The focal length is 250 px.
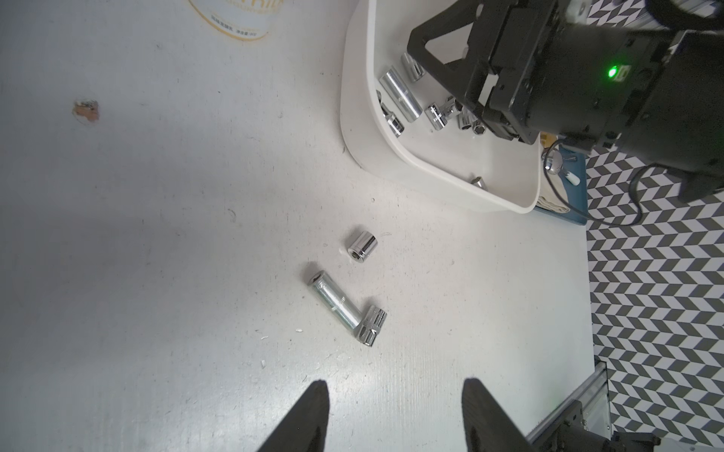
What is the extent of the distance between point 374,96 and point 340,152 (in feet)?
0.222

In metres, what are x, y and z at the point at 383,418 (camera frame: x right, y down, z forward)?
(0.004, 0.154, 0.231)

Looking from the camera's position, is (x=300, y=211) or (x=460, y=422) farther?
(x=460, y=422)

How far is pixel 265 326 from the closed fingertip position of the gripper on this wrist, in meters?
0.114

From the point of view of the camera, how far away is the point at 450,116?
0.981 ft

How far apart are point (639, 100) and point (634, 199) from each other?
624mm

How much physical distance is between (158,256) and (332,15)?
0.230 m

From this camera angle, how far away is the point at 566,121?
161 mm

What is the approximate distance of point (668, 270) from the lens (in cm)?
53.0

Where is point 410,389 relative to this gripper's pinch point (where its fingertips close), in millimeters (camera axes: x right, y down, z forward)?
(31, 90, 157)

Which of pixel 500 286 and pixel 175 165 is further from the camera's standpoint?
pixel 500 286

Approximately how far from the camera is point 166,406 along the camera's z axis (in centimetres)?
14.3

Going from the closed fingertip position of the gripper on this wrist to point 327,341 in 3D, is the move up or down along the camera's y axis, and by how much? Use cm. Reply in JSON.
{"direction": "down", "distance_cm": 2.8}

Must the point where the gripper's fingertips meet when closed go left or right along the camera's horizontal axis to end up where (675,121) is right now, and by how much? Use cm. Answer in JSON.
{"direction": "right", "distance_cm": 14.8}

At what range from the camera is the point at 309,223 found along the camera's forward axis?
20.2 cm

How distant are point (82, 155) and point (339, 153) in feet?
0.501

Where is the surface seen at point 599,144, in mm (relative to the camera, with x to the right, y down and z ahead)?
(136, -54, 156)

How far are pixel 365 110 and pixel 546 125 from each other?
0.122 m

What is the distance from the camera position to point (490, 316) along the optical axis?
13.49 inches

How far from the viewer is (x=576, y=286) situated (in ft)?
1.826

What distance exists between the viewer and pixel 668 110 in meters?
0.127

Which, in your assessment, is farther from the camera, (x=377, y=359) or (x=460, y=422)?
(x=460, y=422)

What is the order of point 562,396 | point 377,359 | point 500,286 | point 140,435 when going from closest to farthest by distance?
point 140,435 < point 377,359 < point 500,286 < point 562,396

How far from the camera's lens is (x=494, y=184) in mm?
333

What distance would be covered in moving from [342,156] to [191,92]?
0.110 m

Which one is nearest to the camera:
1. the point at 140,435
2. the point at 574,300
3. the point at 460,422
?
the point at 140,435

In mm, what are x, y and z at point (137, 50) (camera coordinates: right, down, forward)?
(-140, -102, 147)
